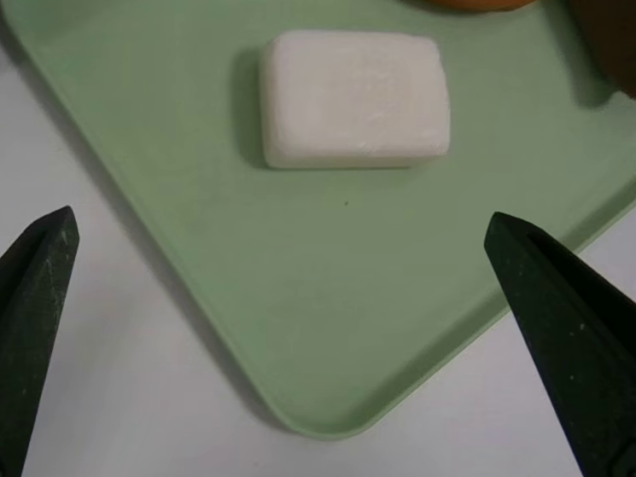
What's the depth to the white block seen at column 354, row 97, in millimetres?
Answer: 255 mm from the camera.
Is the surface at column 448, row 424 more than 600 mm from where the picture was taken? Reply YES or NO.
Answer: NO
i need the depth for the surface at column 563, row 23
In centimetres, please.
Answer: I'd estimate 33.2 cm.
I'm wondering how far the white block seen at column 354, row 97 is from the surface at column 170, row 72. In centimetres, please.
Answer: They're about 8.8 cm apart.
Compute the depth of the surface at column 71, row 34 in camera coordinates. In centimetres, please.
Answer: It's about 24.4 cm away.
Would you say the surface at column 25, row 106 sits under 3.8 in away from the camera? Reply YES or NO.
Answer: NO
